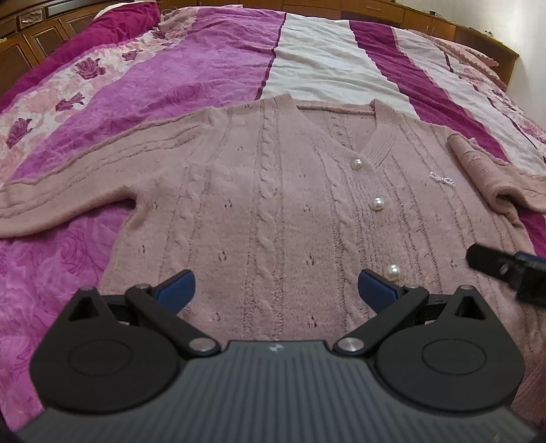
Q1. Tell me the distance between the spot at [391, 228] and the quilt at [307, 61]. In centimeters, please.
A1. 52.0 centimetres

Q2. Find the depth of the quilt at [307, 61]. In centimeters, please.
A2. 55.4 centimetres

Q3. Estimate, in the real 3D scene, the distance from the spot at [279, 230] to the spot at [192, 238]. In centimeters, please.
A3. 7.3 centimetres

Q4. farther from camera: the spot at [304, 72] or the spot at [422, 251]?
A4. The spot at [304, 72]

Q5. Please tell me the depth of the spot at [279, 230] as seen from the camera. In centimeters, please.
A5. 21.0 centimetres

